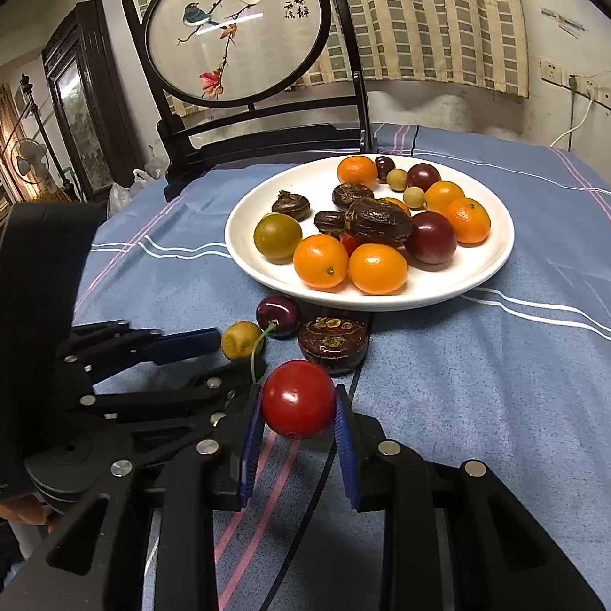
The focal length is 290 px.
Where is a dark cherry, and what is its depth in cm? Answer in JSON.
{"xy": [279, 313], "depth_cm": 18.1}
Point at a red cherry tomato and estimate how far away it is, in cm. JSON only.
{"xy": [297, 405], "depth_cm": 10.7}
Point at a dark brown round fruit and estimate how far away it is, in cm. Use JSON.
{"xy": [334, 344], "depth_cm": 15.6}
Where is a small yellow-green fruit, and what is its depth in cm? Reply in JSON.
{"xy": [240, 340], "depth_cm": 17.7}
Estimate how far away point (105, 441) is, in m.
0.076
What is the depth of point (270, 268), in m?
0.227
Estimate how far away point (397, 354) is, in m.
0.168
